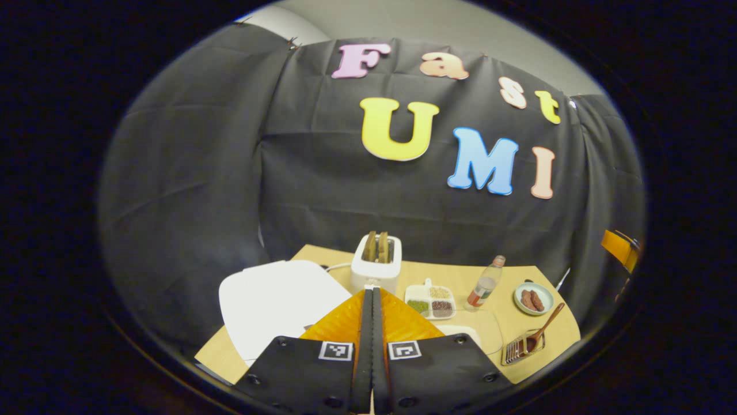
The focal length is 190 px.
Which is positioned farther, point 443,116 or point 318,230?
point 318,230

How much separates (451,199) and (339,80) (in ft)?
2.803

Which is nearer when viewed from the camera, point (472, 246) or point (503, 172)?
point (503, 172)

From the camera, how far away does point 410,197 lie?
809mm

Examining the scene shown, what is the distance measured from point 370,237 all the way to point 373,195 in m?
0.301

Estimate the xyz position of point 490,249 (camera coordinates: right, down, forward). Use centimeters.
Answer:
(64.2, 22.8, 80.1)

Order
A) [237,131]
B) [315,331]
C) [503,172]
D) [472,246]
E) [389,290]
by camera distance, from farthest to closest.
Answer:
[472,246], [503,172], [237,131], [389,290], [315,331]

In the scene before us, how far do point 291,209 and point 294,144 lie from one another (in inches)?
14.59

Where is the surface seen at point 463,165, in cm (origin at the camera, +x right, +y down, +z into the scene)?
(42.7, -23.5, 73.2)

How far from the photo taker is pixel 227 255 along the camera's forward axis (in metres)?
0.679

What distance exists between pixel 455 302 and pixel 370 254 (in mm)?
357

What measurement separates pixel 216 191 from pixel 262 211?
340 millimetres

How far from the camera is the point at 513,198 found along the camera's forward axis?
2.319 feet

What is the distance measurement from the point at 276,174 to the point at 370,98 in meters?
0.620

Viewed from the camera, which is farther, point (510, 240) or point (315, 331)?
point (510, 240)

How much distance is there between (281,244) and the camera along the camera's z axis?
3.168ft

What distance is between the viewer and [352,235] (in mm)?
891

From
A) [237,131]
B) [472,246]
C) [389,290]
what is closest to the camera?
[389,290]

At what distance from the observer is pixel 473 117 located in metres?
0.648

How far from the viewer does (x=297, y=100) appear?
0.720m

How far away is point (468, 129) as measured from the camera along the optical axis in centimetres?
67.4

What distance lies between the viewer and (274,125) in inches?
29.51

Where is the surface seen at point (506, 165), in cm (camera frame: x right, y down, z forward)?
(66.3, -25.3, 67.8)
